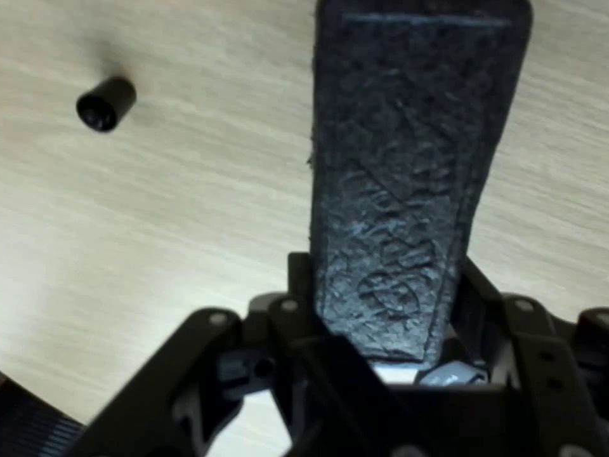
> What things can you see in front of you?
I can see a long dark object with a rough, wrinkled face, a small black cap-like cylinder, a pale wood-grain surface, a dark ridged item in the corner, and my gripper.
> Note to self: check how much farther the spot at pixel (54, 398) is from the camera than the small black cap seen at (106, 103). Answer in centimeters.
23.1 centimetres
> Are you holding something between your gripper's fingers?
Yes, there is a long object between the gripper's fingers.
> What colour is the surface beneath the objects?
Pale beige
